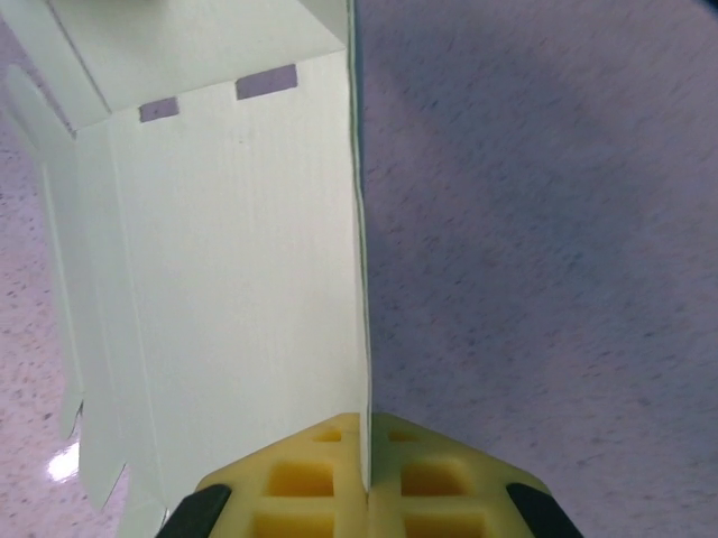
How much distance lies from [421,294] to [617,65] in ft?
0.890

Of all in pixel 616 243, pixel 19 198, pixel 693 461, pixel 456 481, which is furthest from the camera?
pixel 19 198

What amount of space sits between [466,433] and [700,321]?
187mm

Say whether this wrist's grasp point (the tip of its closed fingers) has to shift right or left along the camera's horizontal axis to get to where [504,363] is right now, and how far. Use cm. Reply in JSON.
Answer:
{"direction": "right", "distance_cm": 9.8}

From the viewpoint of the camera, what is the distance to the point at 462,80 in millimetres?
376

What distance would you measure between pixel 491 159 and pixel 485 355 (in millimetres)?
157

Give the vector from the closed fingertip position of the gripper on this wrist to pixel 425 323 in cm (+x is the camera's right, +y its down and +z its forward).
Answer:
(4.5, 0.1, 22.1)

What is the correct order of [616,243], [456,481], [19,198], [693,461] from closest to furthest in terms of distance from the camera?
[456,481]
[693,461]
[616,243]
[19,198]

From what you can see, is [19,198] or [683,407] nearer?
[683,407]

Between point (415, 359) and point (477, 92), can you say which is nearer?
point (415, 359)

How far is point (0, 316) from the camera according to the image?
0.322m

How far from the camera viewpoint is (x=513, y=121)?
1.190 feet

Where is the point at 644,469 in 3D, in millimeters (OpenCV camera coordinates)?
(184, 127, 282)

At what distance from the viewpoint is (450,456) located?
71mm

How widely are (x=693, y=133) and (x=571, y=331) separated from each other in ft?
0.666

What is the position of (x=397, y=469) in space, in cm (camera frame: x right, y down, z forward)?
(0.6, 3.1, 6.9)

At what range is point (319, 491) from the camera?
72 mm

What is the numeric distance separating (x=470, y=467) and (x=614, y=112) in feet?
1.280

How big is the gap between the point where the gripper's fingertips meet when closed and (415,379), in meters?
0.216

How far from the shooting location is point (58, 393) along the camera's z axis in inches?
11.99

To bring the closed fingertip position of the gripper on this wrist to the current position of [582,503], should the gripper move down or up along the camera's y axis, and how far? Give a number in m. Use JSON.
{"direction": "down", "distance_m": 0.112}

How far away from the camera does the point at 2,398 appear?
30.4 centimetres

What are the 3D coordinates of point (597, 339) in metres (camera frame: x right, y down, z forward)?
(0.167, 0.046, 0.308)

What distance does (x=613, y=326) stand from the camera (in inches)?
12.20

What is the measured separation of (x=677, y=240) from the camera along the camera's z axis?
328 mm

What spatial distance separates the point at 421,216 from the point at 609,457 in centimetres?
20.9

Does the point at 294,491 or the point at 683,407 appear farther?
the point at 683,407
